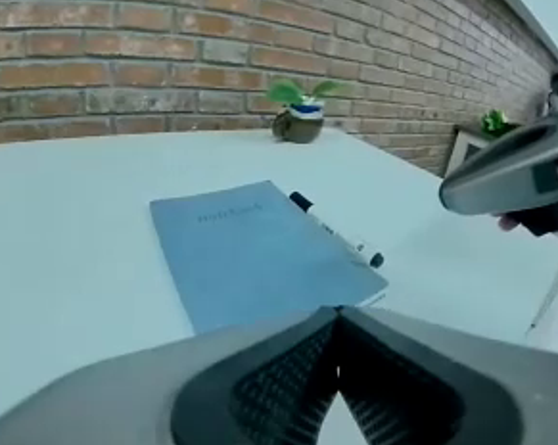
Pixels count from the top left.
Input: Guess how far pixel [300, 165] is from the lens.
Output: around 18.9 inches
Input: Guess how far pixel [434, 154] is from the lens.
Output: around 48.6 inches
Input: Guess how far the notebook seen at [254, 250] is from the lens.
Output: around 10.7 inches
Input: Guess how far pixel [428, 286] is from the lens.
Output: around 10.0 inches
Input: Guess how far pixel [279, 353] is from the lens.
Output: around 3.2 inches
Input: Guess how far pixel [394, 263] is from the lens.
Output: around 11.2 inches
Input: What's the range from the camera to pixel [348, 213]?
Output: around 14.2 inches
